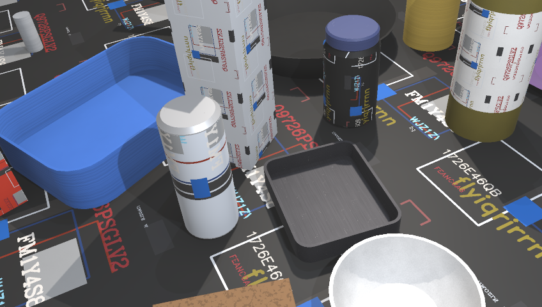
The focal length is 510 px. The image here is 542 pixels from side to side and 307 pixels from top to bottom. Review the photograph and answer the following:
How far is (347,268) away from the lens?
1.359 ft

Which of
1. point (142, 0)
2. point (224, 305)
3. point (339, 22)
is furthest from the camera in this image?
point (142, 0)

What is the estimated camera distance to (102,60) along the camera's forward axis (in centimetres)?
66.4

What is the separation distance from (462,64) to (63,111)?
1.566ft

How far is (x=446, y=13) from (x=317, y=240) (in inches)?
15.01

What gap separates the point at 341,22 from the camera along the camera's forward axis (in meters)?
0.542

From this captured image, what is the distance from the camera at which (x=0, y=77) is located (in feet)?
2.420

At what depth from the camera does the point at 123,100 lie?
26.08 inches

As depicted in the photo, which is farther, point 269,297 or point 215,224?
point 215,224

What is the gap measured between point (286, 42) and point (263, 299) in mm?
448

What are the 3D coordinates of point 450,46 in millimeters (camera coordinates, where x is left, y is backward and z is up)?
(-251, -710, 150)

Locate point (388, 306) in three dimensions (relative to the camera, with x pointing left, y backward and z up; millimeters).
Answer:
(-95, -410, -123)

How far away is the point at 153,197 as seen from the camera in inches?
20.79

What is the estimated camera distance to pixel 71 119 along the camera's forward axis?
2.095 feet

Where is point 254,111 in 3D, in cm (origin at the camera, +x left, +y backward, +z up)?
(1.7, -52.0, 4.3)

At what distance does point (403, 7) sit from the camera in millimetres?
809

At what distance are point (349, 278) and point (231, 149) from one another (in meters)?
0.195

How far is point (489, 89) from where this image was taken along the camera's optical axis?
1.681 ft

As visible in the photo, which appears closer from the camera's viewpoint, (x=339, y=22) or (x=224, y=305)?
(x=224, y=305)

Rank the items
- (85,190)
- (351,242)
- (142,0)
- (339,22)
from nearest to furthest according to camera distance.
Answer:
(351,242) → (85,190) → (339,22) → (142,0)

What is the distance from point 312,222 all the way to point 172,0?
239mm

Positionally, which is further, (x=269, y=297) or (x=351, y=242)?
(x=351, y=242)

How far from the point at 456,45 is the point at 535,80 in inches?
5.18
